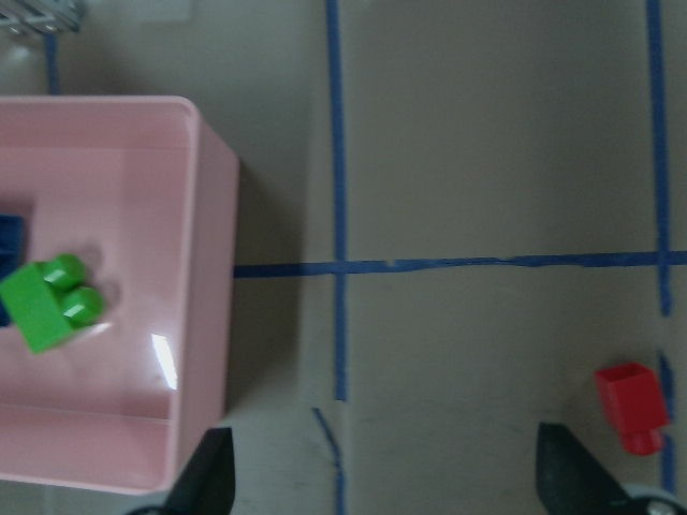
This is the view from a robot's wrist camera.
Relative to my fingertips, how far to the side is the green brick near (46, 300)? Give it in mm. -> left 242mm
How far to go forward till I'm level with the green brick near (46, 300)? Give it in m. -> about 0.222m
